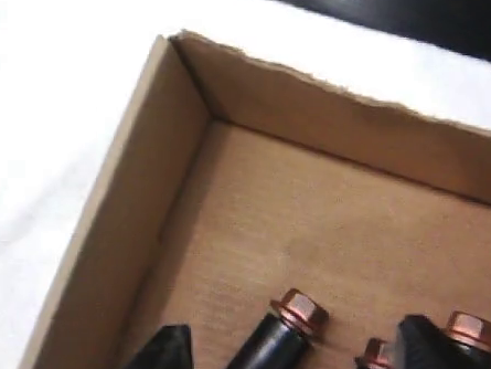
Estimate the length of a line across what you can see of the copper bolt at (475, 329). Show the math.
Actual size ≈ 1.0 cm
Opposite edges: (470, 346), (480, 318)
Size in pixels = √((480 − 470)² + (346 − 318)²) = 30 px
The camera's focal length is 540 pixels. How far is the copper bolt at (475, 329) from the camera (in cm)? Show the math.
Distance = focal length × actual size / size in pixels = 540 × 1.0 / 30 = 18.0 cm
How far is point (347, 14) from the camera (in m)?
0.216
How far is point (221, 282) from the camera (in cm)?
19.1
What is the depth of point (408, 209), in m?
0.198
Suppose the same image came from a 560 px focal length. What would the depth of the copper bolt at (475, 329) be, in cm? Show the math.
Distance = focal length × actual size / size in pixels = 560 × 1.0 / 30 = 18.7 cm
